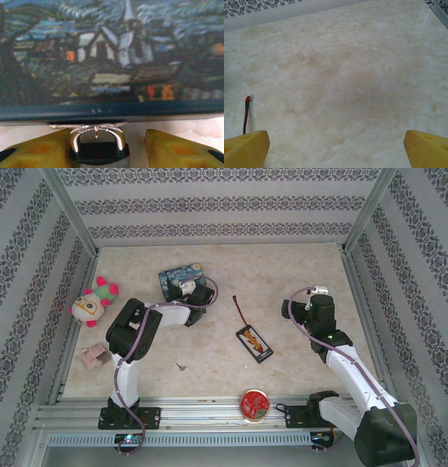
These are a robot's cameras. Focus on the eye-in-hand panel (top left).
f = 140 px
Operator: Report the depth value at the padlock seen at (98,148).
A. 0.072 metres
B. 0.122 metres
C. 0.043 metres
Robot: A
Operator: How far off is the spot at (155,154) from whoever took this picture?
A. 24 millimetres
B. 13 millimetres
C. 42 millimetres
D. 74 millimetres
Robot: D
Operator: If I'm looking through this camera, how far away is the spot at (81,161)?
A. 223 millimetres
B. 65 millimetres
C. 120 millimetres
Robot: B
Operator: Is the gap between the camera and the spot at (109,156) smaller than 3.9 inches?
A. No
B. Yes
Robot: B
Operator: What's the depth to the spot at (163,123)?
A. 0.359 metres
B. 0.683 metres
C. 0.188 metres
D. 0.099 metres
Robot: D
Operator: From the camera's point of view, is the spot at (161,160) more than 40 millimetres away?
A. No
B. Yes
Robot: B
